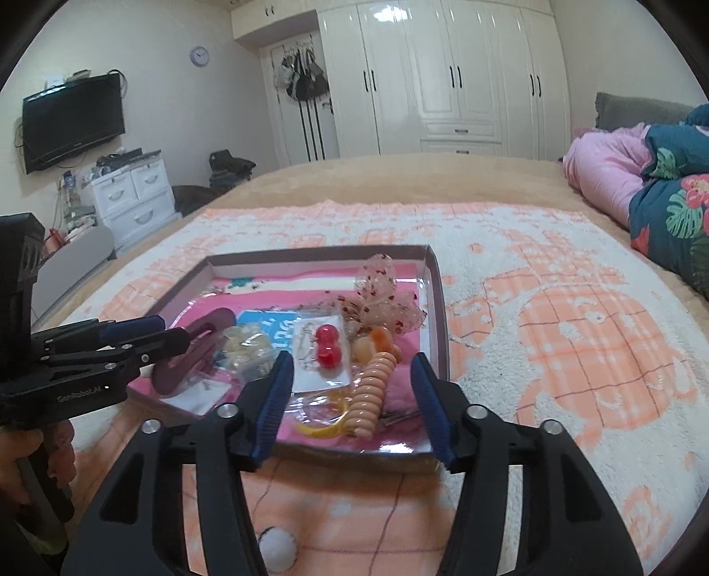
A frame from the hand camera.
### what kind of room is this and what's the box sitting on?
It's a bedroom, and the box is on a bed with a white and peach patterned cover.

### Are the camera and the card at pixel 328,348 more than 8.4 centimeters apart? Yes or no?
yes

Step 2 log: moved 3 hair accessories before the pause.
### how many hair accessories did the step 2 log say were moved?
3 hair accessories

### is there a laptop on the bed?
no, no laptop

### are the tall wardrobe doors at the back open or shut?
shut

